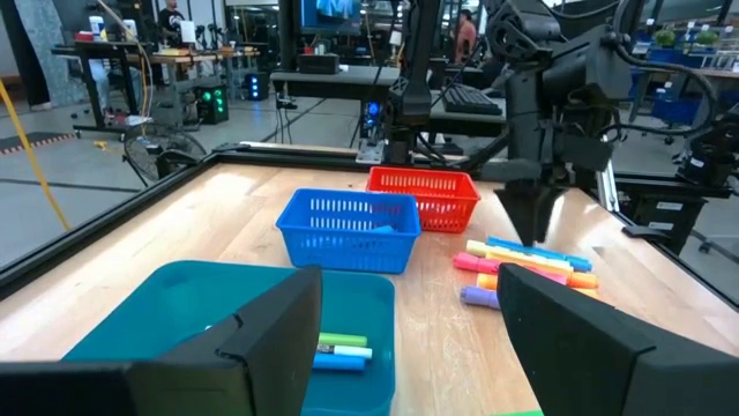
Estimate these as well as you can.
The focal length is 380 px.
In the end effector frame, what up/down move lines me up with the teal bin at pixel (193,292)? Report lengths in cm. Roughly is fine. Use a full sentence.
In the gripper's frame, the teal bin sits relative to its pointing line, up or down, at 12 centimetres down.

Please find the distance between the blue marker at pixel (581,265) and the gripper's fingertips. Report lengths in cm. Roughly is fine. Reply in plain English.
Straight-line range from the fingertips to the blue marker at pixel (581,265): 40 centimetres.

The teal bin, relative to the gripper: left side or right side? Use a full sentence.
In the photo, the teal bin is found to the left of the gripper.

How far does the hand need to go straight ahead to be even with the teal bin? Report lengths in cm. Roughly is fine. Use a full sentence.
The axial distance from the jaws to the teal bin is 17 centimetres.

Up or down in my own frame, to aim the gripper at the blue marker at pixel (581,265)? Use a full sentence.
In the gripper frame, pointing straight at the blue marker at pixel (581,265) requires the gripper to move down.

